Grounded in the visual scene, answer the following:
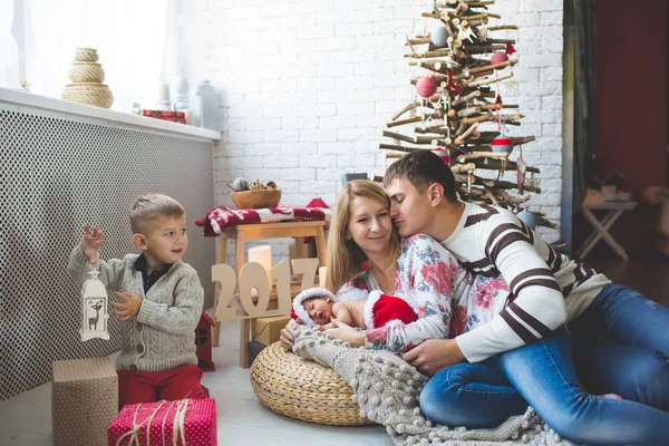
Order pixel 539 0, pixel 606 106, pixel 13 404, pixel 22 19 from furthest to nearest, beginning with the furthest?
pixel 606 106 > pixel 539 0 > pixel 22 19 > pixel 13 404

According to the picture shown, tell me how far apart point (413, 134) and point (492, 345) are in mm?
2228

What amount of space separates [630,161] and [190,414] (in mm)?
5874

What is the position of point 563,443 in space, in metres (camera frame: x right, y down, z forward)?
(0.60, 0.58, 1.63)

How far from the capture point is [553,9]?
11.7 ft

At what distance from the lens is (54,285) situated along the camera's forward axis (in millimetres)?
2412

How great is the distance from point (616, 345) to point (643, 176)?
4976mm

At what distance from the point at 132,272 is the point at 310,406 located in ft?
2.57

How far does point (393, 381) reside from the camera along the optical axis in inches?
71.7

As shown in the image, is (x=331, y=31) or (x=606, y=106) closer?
(x=331, y=31)

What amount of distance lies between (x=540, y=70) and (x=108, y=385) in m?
2.93

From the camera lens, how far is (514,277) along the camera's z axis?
1742 mm

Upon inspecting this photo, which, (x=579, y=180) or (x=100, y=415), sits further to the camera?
(x=579, y=180)

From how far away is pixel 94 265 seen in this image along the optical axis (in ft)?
6.59

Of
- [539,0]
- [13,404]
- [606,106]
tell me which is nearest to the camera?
[13,404]

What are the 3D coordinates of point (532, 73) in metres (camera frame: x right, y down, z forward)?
(1.15, -0.87, 3.63)

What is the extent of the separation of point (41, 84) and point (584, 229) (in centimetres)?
524

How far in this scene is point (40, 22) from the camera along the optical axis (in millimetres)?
2672

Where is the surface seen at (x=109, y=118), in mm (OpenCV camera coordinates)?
(-975, -452, 2711)

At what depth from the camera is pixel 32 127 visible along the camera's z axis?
229cm

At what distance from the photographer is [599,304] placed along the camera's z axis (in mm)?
2029

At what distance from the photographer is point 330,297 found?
2211 millimetres
